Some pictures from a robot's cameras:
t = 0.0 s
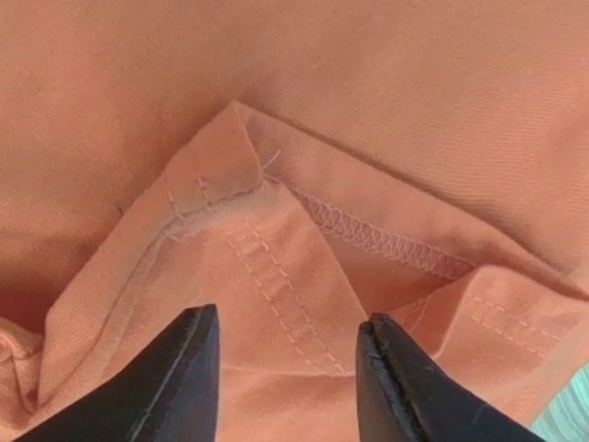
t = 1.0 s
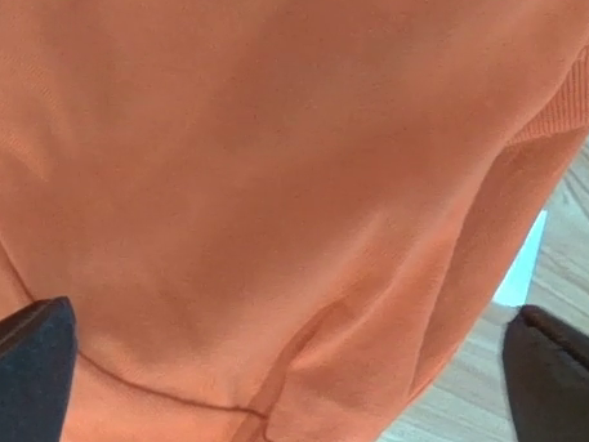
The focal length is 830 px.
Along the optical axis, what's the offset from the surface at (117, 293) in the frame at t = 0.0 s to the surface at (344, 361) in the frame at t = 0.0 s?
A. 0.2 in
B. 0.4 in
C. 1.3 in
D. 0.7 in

C

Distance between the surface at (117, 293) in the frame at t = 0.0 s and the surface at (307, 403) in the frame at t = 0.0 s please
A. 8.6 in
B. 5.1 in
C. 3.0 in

C

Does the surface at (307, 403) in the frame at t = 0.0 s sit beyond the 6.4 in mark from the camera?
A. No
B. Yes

B

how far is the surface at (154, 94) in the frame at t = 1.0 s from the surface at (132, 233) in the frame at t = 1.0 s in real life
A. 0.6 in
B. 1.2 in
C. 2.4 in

B

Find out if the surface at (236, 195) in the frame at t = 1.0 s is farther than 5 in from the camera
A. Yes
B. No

A

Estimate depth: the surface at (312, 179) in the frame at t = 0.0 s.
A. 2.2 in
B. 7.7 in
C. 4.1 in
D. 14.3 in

B

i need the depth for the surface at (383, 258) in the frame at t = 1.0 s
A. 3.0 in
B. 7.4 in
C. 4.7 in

B

